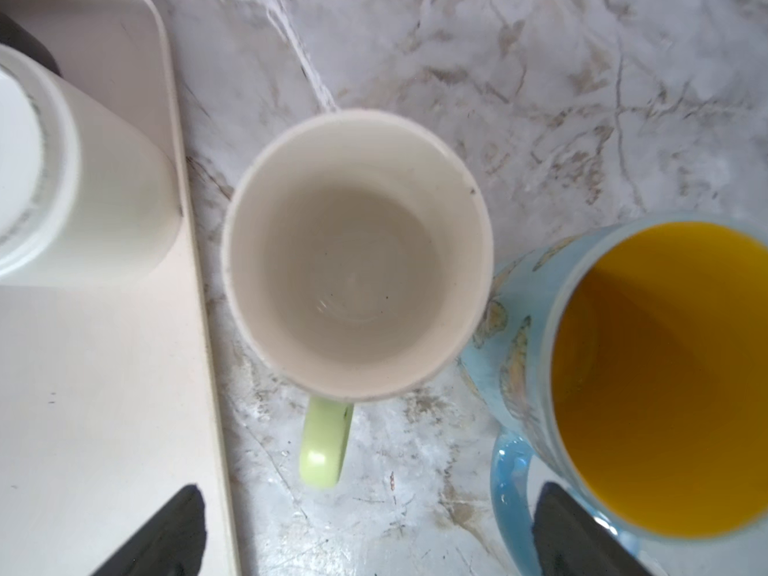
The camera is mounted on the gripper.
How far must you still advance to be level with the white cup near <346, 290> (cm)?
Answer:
13.1
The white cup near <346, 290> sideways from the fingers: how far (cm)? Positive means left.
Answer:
1.6
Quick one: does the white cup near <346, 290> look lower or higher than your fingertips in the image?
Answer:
higher
